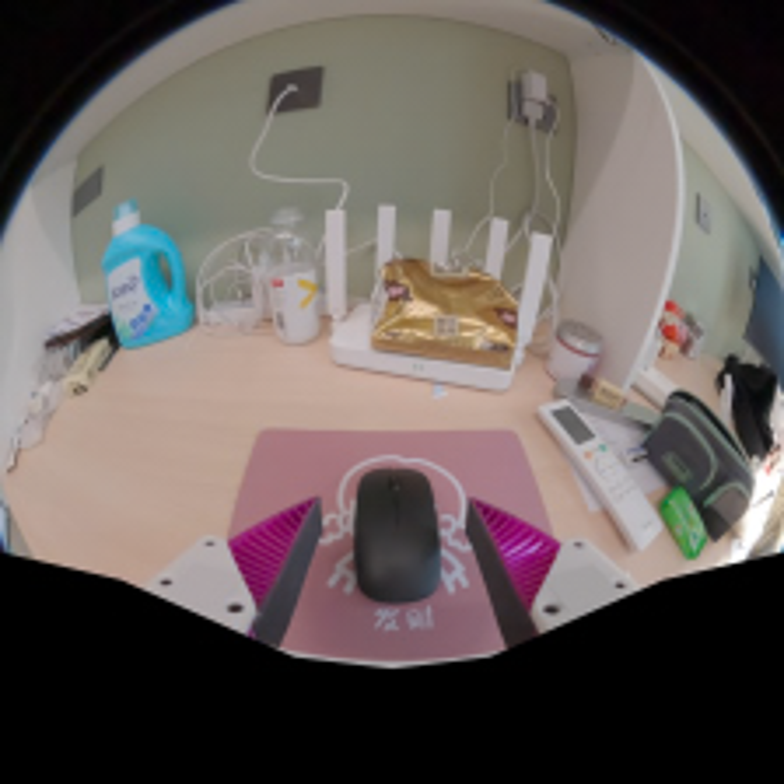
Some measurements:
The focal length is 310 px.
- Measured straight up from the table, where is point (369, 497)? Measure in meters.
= 0.027
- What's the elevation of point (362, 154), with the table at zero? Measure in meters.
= 0.263
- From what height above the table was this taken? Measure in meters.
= 0.218
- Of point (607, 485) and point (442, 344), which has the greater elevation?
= point (442, 344)
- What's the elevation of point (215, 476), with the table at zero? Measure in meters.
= 0.000
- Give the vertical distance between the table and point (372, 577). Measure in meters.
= 0.026
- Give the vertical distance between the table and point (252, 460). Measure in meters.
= 0.000
